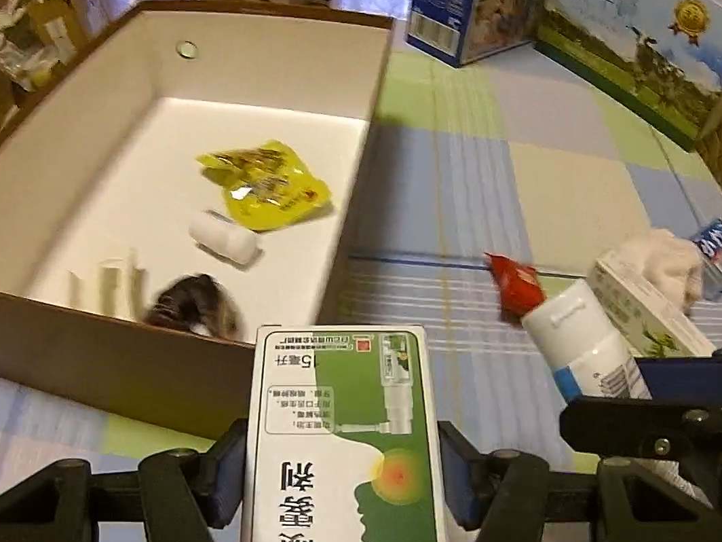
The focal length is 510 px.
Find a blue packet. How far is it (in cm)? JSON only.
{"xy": [718, 247], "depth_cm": 37.5}
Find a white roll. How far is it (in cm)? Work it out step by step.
Position in the image: (222, 236)
Endpoints: (191, 221), (258, 257)
Span in pixels = √((258 - 191)² + (257 - 221)²) = 76 px
Real span ≈ 5.5 cm
Distance from the camera = focal length × real span / span in pixels = 510 × 5.5 / 76 = 36.9 cm
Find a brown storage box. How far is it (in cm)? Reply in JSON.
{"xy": [155, 359], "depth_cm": 21.0}
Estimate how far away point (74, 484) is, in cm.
8.2
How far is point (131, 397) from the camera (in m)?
0.25
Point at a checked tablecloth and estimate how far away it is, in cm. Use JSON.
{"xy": [562, 183], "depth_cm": 44.9}
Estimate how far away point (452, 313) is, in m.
0.35
